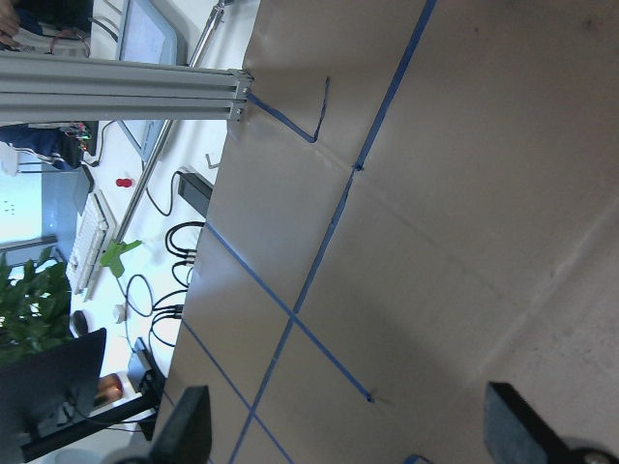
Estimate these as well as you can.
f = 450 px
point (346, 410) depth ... 0.619 m
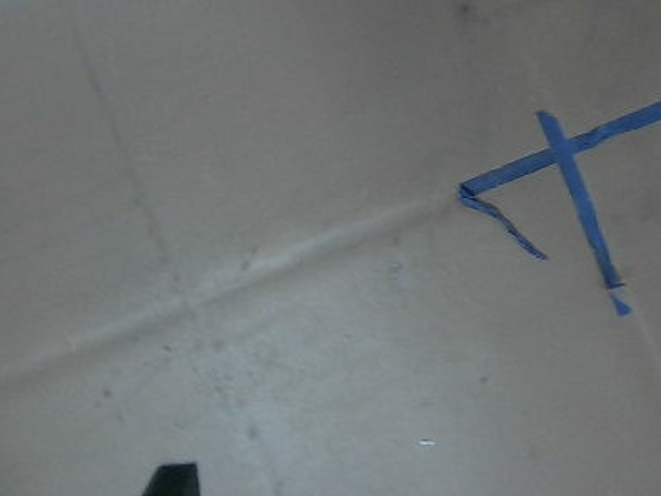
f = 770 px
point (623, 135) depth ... 0.437 m
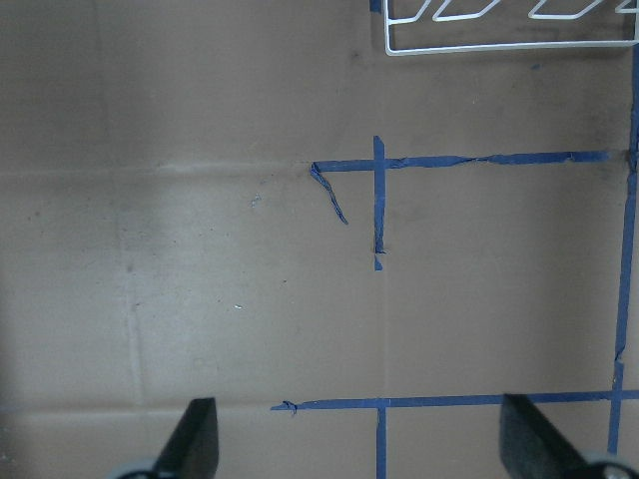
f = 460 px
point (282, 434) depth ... 0.484 m
